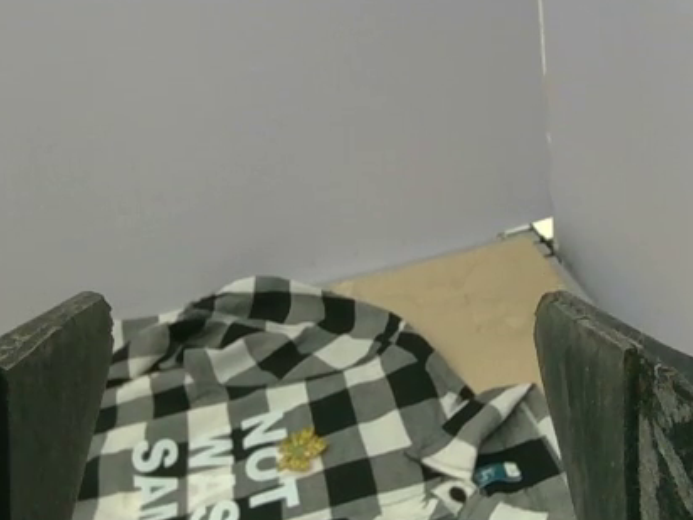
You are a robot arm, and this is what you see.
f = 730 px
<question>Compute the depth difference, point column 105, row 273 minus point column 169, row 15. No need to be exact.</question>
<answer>11 cm</answer>
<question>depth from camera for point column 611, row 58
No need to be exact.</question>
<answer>57 cm</answer>
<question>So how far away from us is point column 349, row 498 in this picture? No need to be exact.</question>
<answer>53 cm</answer>
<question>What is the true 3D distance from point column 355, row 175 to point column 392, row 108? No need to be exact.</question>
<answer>8 cm</answer>
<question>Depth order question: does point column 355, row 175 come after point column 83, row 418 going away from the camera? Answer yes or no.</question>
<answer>yes</answer>
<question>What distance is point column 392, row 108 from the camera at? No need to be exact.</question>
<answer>74 cm</answer>
